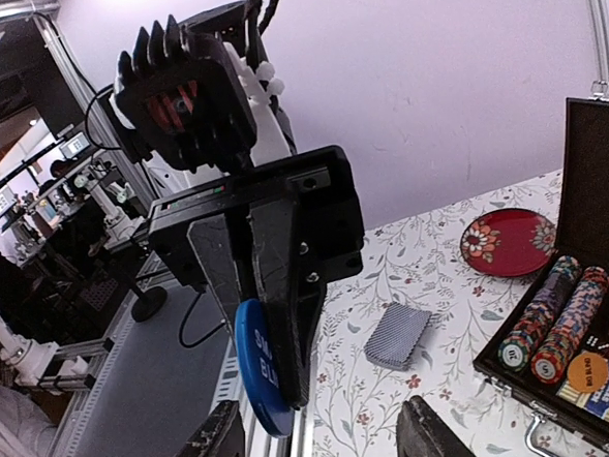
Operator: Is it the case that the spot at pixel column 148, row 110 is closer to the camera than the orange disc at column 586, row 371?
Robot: Yes.
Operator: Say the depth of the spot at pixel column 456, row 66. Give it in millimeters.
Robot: Looks like 551 mm.
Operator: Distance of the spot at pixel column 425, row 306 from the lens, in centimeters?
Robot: Around 47.8 cm.
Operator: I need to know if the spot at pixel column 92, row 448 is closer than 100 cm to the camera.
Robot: Yes.
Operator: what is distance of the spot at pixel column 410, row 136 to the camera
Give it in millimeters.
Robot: Looks like 640 mm.
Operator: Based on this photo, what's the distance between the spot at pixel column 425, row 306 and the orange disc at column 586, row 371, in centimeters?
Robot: I get 24.9 cm.
